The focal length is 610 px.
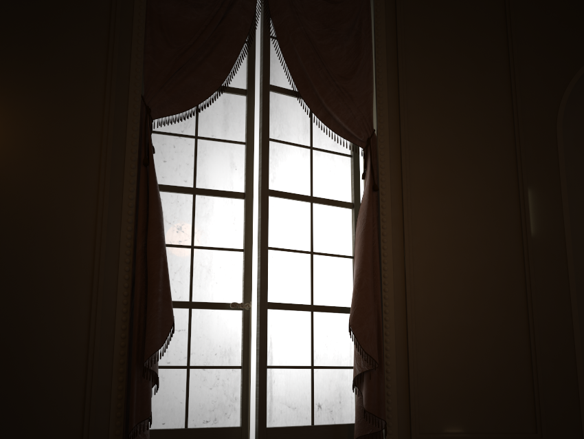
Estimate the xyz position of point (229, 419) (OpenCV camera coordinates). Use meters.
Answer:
(-0.33, 1.03, 3.11)

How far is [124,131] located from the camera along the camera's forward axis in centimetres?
302

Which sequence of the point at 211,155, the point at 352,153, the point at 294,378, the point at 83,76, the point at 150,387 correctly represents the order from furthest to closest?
1. the point at 352,153
2. the point at 211,155
3. the point at 294,378
4. the point at 83,76
5. the point at 150,387

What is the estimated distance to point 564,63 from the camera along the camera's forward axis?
11.6 ft

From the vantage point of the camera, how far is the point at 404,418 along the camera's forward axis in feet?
10.2

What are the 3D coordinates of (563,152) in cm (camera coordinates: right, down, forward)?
(153, -38, 341)

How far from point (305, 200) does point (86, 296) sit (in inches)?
51.4

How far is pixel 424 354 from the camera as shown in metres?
3.19

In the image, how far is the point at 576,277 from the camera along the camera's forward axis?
3.41m

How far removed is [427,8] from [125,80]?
184cm

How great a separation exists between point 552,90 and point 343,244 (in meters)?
1.49

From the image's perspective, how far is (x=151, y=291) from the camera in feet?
9.07

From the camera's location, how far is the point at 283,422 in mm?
3101

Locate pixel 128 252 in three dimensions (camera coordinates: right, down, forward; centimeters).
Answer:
(-77, 16, 288)

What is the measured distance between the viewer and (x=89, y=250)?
2.80 metres

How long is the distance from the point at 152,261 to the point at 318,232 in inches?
40.8

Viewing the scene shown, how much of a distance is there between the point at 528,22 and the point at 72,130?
2.64 m

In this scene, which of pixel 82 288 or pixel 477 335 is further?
pixel 477 335

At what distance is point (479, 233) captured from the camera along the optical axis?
336 cm

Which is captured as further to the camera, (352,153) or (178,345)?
(352,153)

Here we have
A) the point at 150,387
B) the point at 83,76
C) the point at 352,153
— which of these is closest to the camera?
the point at 150,387

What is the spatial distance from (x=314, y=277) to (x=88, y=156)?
4.36 feet
